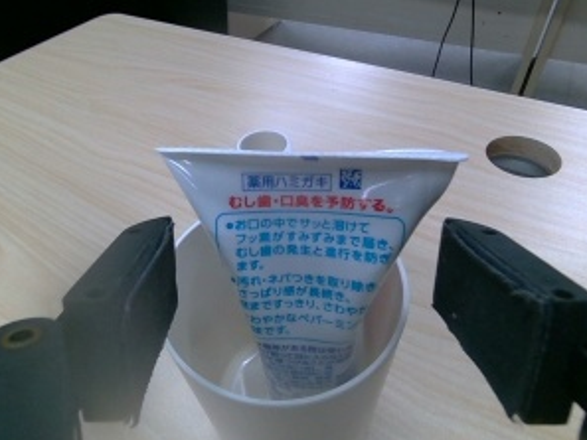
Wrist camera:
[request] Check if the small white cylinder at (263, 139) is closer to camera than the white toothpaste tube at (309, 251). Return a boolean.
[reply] False
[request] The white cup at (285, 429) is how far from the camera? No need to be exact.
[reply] Roughly 12 centimeters.
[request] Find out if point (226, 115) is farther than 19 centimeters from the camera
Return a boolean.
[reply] True
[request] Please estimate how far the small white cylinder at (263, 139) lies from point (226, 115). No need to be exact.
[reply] Roughly 6 centimeters.
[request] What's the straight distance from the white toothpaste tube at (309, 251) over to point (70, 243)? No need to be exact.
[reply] Roughly 24 centimeters.
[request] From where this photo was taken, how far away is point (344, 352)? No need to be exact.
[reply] Roughly 11 centimeters.
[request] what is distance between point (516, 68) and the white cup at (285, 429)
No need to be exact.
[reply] Roughly 149 centimeters.
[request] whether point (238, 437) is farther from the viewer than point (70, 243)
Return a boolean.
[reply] False
